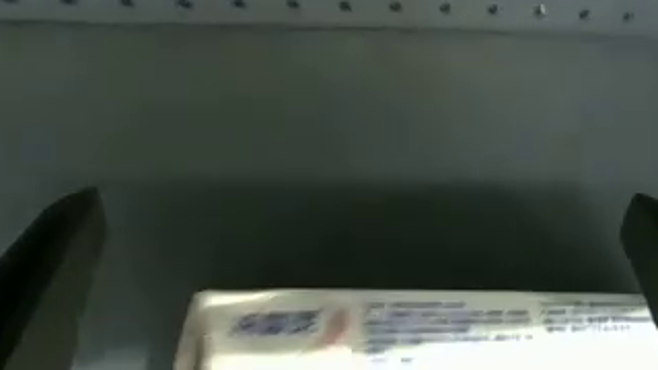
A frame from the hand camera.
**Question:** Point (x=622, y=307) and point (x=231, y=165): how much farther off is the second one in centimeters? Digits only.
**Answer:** 7.8

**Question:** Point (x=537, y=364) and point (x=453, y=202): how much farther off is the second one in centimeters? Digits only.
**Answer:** 9.8

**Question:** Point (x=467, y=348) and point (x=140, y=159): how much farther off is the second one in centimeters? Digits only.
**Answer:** 8.8

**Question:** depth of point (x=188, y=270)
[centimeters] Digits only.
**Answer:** 25.9

